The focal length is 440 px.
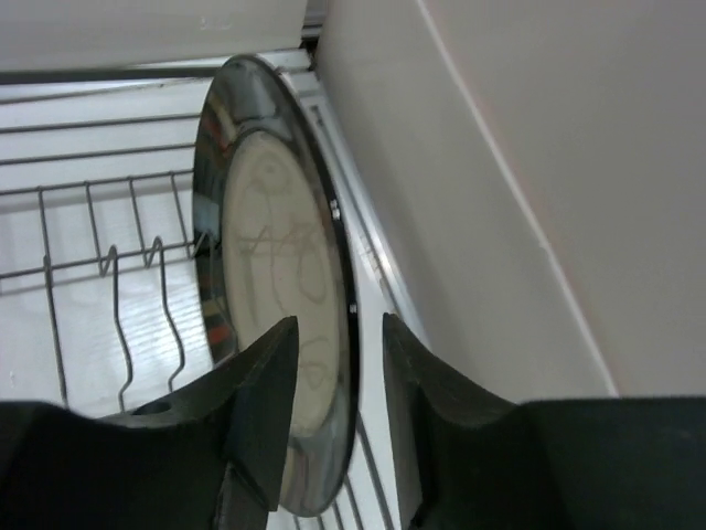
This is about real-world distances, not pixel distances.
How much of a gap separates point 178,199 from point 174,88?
11.9 centimetres

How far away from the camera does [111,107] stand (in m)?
0.380

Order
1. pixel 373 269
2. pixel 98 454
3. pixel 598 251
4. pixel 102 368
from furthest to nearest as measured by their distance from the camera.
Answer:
pixel 373 269
pixel 102 368
pixel 598 251
pixel 98 454

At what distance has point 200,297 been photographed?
0.341 m

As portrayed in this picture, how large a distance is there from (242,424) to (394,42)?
1.156ft

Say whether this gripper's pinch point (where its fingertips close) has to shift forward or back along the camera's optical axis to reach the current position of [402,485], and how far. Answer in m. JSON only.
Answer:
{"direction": "back", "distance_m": 0.052}

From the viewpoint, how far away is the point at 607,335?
255mm

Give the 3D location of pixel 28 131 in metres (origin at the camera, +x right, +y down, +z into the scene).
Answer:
(-0.267, -0.111, 0.352)

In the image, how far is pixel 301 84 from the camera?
0.454m

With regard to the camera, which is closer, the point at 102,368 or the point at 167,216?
the point at 102,368

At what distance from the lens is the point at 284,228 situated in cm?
19.3

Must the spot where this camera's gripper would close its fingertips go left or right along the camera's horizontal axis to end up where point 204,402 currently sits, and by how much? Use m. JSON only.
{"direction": "left", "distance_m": 0.021}

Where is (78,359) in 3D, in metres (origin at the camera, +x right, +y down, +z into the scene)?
(-0.198, 0.065, 0.310)

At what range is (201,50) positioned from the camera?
16.48 inches

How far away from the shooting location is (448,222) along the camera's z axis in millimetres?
358

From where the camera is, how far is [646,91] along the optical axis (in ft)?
0.646

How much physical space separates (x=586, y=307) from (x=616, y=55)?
139mm

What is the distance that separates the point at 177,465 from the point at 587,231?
0.253 metres

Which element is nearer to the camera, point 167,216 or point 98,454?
point 98,454

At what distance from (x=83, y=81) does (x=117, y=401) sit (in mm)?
278

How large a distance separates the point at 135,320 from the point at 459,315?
26.2 centimetres

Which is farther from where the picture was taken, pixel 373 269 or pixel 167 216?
pixel 373 269

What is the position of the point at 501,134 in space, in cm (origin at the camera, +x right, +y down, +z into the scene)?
(9.6, -8.8, 28.4)

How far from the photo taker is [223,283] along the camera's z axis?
30.1 centimetres

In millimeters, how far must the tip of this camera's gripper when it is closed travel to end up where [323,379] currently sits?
35

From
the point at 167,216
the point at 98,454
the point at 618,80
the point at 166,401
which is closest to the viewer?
the point at 98,454

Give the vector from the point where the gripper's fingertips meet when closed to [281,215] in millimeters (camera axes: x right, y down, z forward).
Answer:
(-27, -43, 45)
